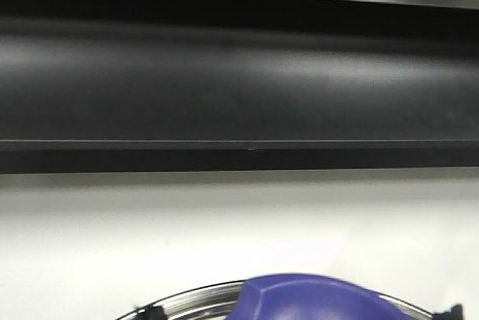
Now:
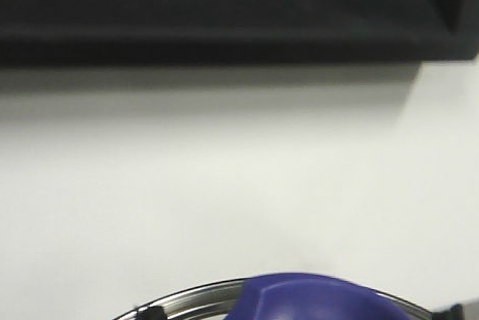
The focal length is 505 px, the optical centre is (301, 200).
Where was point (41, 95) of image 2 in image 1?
[227, 186]
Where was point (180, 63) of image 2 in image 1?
[345, 166]
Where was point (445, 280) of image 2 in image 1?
out of view
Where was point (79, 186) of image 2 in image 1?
[245, 261]
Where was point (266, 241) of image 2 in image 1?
out of view
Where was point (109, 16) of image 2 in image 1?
[293, 130]
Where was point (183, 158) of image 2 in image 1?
[330, 242]
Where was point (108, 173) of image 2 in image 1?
[269, 251]
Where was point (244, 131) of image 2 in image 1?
[383, 219]
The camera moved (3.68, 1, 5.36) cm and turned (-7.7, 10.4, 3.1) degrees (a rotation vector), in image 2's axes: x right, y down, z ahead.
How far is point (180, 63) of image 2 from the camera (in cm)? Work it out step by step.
In image 1: (345, 166)
Lens distortion: small
Corrected for the turn = (345, 166) rotated by (7.7, -10.4, -3.1) degrees = (249, 97)
Parallax in x = 249 - 180 = 69 px
Pixels from centre = 249 - 301 = -52 px
Depth = (focal length * move right - pixels from centre * move ahead) / parallax = (505 * 3.68 - (-52) * 5.36) / 69 = (1858.4 - (-278.72)) / 69 = 2137.12 / 69 = 31.0 cm
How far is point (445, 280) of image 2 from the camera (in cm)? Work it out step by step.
In image 1: out of view, so can't triangulate
Depth by eye ≈ 58.9 cm
